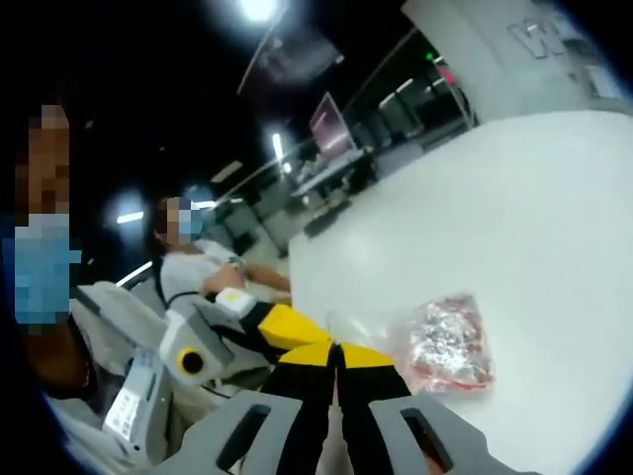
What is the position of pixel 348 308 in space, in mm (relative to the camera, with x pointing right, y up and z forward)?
(23, -74, 241)

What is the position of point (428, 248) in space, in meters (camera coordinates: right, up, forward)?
(0.127, -0.003, 0.248)

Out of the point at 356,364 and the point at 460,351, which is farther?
the point at 460,351

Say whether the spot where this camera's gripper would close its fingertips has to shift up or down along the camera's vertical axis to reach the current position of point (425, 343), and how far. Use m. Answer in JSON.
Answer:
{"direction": "down", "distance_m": 0.022}

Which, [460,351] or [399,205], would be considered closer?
[460,351]

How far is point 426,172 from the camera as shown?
21.93 inches

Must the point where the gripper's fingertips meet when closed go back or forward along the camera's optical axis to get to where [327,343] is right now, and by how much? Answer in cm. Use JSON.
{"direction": "back", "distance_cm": 2.1}

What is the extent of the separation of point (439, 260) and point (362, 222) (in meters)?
0.285

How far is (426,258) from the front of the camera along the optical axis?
0.768 feet

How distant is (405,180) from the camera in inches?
24.28

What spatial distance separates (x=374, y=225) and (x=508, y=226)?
0.277 m

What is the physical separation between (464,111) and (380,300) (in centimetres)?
288.2

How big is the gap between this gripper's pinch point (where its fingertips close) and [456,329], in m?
0.089

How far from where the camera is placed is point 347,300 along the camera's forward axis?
0.256 m

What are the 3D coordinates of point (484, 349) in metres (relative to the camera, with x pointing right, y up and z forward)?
(0.107, -0.072, 0.103)

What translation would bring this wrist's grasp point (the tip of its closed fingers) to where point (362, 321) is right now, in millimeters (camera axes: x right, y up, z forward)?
(23, -22, 77)

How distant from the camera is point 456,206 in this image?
0.293 meters

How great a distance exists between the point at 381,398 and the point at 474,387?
0.275ft

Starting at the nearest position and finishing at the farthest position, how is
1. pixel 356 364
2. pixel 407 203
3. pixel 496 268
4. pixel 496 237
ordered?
pixel 356 364, pixel 496 268, pixel 496 237, pixel 407 203

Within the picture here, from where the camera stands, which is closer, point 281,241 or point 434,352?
point 434,352

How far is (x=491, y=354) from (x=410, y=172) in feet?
2.221

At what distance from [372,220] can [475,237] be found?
0.884 ft

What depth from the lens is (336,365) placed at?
0.317 feet

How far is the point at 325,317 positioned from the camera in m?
0.250

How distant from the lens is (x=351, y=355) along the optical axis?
9.2cm

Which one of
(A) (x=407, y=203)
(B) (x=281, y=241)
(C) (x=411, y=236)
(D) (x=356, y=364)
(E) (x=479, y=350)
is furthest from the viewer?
(B) (x=281, y=241)

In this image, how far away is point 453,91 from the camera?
5.626ft
